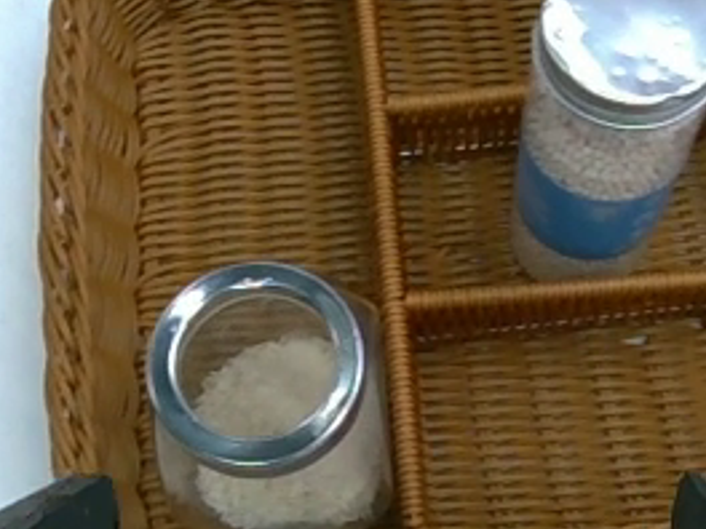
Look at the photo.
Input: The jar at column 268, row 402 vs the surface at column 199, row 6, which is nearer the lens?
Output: jar at column 268, row 402
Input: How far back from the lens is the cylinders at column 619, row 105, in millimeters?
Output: 309
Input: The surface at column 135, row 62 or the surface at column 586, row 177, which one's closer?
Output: surface at column 586, row 177
